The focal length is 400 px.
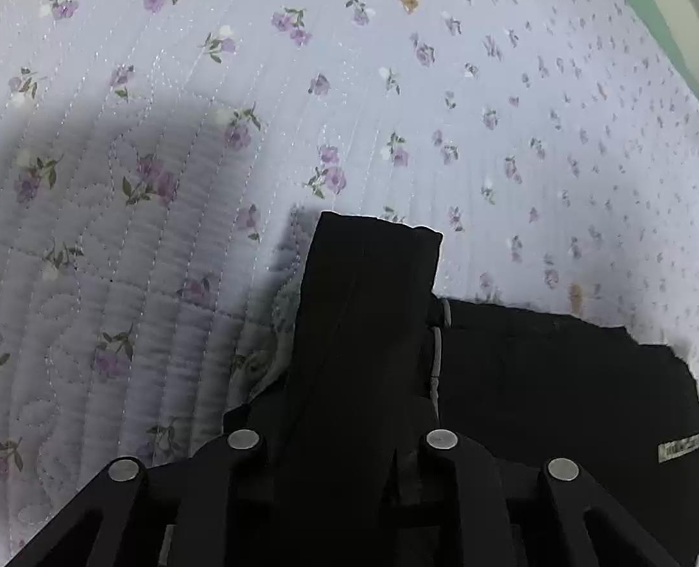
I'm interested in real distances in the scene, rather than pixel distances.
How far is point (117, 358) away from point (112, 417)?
0.056 feet

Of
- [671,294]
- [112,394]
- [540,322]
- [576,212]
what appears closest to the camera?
[112,394]

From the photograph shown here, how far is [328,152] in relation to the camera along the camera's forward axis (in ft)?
0.439

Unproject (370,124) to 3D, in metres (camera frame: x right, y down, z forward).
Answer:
(0.008, -0.060, 0.144)

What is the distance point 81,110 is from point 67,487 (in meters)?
0.112

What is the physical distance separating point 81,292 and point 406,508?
97 mm

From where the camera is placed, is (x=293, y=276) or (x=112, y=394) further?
(x=293, y=276)

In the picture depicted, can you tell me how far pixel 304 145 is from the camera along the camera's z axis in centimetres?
12.9

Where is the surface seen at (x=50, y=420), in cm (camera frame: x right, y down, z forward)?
(-8.3, 4.0, 8.4)

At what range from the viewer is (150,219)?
0.103 m

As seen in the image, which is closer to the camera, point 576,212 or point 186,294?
point 186,294

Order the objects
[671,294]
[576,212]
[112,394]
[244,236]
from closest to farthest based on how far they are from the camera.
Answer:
[112,394]
[244,236]
[576,212]
[671,294]

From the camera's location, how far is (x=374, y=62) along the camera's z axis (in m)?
0.147

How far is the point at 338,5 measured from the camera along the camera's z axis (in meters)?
0.140

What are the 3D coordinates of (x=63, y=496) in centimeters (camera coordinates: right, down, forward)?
(-8.3, 6.4, 8.1)

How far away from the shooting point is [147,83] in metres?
0.102

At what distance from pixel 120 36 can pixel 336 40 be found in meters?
0.084

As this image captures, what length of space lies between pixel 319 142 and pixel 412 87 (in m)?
0.058

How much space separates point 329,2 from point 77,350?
6.33 inches

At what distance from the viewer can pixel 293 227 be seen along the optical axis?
0.125m

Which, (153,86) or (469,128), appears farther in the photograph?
(469,128)

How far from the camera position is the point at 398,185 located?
0.486ft

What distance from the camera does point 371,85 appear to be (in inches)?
5.74
